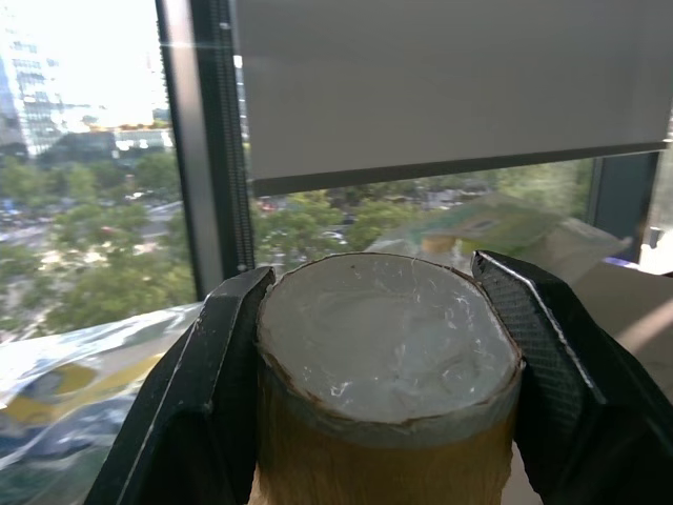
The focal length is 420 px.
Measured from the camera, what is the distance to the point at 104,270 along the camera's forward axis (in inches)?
30.45

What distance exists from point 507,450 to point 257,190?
0.612 m

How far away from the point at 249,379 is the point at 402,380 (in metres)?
0.027

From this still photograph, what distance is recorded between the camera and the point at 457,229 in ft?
1.505

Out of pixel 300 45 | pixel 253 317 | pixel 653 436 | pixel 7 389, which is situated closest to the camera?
pixel 653 436

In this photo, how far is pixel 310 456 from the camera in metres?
0.065

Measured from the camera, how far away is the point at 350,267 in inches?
3.74

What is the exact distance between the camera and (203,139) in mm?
666

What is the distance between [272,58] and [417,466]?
0.604 meters

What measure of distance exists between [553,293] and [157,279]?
84.2cm

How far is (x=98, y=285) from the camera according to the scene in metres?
0.777

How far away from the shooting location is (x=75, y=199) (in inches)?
28.18

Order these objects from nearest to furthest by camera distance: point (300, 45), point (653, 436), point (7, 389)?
point (653, 436), point (7, 389), point (300, 45)

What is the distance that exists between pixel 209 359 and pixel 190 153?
0.701 meters

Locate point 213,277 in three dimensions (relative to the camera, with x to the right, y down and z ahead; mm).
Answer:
(-244, 47, 812)

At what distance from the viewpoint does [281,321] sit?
0.253 ft

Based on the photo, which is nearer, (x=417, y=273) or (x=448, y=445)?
(x=448, y=445)

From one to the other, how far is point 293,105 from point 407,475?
603mm

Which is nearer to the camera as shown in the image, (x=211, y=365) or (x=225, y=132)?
(x=211, y=365)

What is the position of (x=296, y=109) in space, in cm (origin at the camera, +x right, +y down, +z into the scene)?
(-6.2, -21.1, 60.8)

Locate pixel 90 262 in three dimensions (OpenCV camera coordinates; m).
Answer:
(-0.459, 0.017, 0.762)

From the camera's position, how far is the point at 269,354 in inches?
2.74

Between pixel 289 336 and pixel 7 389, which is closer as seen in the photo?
pixel 289 336
